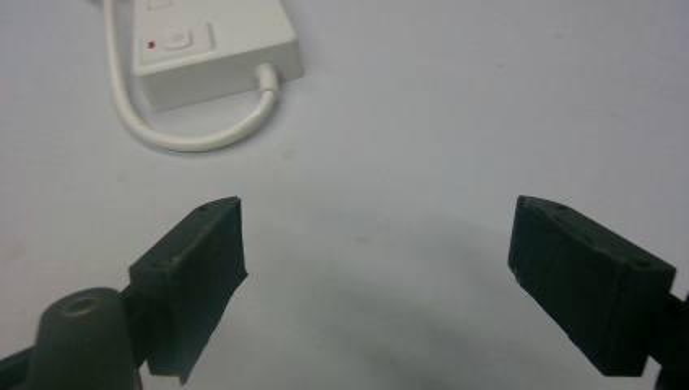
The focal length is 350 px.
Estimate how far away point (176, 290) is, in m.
0.064
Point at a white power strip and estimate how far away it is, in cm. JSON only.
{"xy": [203, 39], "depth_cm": 18.6}
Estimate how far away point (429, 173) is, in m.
0.162
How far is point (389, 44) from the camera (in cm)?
22.0
